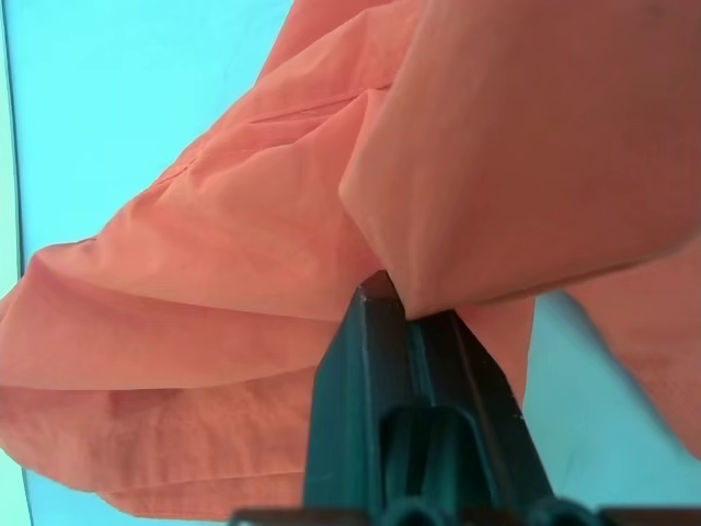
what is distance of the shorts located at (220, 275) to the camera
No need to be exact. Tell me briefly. Somewhere near 11 centimetres.
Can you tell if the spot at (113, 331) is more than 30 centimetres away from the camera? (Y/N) N.
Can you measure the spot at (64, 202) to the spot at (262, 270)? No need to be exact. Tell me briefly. Close to 18 centimetres.
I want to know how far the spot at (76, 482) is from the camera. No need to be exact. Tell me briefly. About 15 centimetres.
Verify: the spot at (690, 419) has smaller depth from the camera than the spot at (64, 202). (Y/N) Y.
